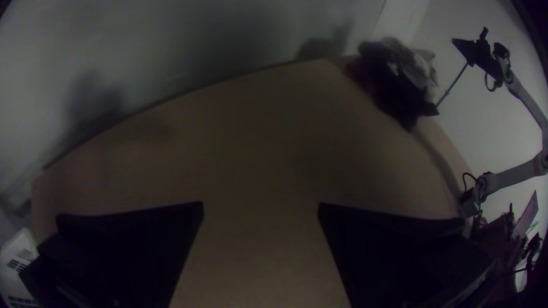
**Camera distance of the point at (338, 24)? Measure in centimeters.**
64.4 cm

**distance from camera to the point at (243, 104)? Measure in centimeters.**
40.1 cm

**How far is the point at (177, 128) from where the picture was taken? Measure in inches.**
13.7 in

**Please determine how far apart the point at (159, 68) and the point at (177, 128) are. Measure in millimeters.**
210 mm

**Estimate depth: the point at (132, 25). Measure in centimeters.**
28.5 cm

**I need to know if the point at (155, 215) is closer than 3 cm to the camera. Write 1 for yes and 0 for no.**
0

